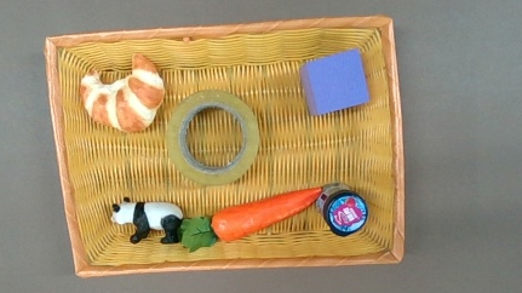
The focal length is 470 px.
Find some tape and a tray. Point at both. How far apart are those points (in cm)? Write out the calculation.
Tape: at (198, 171), depth ≈ 56.4 cm
Tray: at (354, 147), depth ≈ 59.8 cm
Offset across the image ≈ 19.9 cm
Depth offset = 59.8 − 56.4 = 3.4 cm
Straight-line distance = √(offset across the image² + depth offset²) = √(19.9² + 3.4²) = 20.2 cm
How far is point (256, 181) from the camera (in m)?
0.611
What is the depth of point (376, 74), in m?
0.547
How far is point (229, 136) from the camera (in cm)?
60.6
